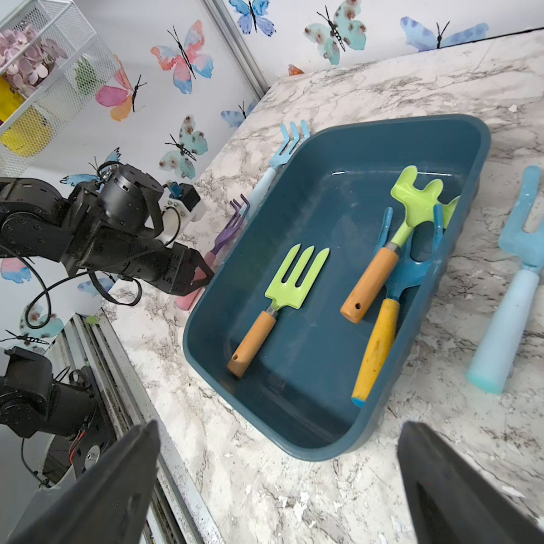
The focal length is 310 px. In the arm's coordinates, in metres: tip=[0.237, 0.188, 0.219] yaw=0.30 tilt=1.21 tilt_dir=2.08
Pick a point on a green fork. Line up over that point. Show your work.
Green fork: pixel (287, 295)
Spot straight below the gripper: (408, 503)
Gap right in the image: about -0.090 m
Gap up in the image: about 0.207 m
Image right, in the arm's axes = (cos(yaw), sin(yaw)) = (cos(0.30), sin(0.30)) = (0.955, 0.296)
Image up, in the arm's axes = (-sin(yaw), cos(yaw)) = (-0.296, 0.955)
Move = gap right * image right + gap up * image up = -0.090 * (0.955, 0.296) + 0.207 * (-0.296, 0.955) = (-0.147, 0.171) m
Goal = tip + move = (0.237, 0.188) + (-0.147, 0.171) = (0.090, 0.359) m
Length of the move = sqrt((-0.147)^2 + 0.171^2) = 0.225 m
Lined up already (within 0.02 m)? 0.225 >= 0.02, so no
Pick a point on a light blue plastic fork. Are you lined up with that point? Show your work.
Light blue plastic fork: pixel (541, 248)
Spot straight below the gripper: (408, 503)
Gap right in the image: about 0.162 m
Gap up in the image: about 0.166 m
Image right, in the arm's axes = (cos(yaw), sin(yaw)) = (cos(0.30), sin(0.30)) = (0.955, 0.296)
Image up, in the arm's axes = (-sin(yaw), cos(yaw)) = (-0.296, 0.955)
Move = gap right * image right + gap up * image up = 0.162 * (0.955, 0.296) + 0.166 * (-0.296, 0.955) = (0.106, 0.206) m
Goal = tip + move = (0.237, 0.188) + (0.106, 0.206) = (0.343, 0.394) m
Length of the move = sqrt(0.106^2 + 0.206^2) = 0.232 m
Lined up (within 0.02 m)? 0.232 >= 0.02, so no
